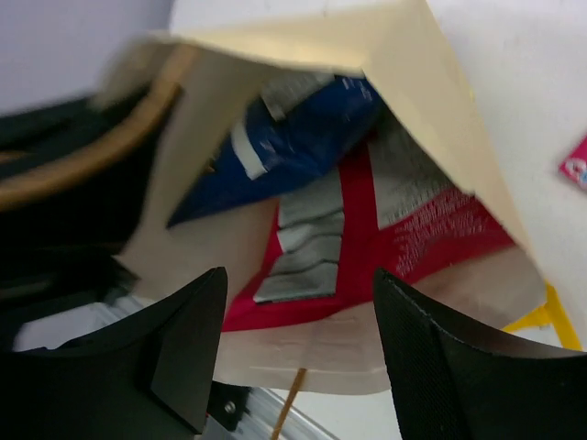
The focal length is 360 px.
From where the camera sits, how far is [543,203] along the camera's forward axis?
12.08 inches

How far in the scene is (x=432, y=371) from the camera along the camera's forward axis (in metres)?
0.083

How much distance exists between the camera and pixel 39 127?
134 mm

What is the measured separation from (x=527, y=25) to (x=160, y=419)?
401mm

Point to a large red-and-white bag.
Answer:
(385, 239)

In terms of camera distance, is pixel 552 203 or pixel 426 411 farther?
pixel 552 203

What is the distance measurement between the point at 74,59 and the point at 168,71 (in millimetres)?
494

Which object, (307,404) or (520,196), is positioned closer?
(520,196)

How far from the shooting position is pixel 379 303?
137mm

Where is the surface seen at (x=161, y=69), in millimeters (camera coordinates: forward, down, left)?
(158, -69, 61)

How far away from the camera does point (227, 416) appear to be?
0.475m

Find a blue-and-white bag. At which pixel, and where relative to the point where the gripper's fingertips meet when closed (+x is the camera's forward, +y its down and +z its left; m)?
(284, 137), offset (0.069, -0.071, 0.008)

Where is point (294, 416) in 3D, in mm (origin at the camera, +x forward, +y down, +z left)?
(437, 233, 7)

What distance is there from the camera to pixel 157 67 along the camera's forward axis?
156 mm

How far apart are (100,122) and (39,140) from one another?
0.022 meters

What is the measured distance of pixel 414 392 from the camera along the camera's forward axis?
0.314 feet

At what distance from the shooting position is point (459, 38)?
34.9cm

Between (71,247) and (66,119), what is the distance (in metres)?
0.050

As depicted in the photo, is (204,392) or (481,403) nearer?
(481,403)
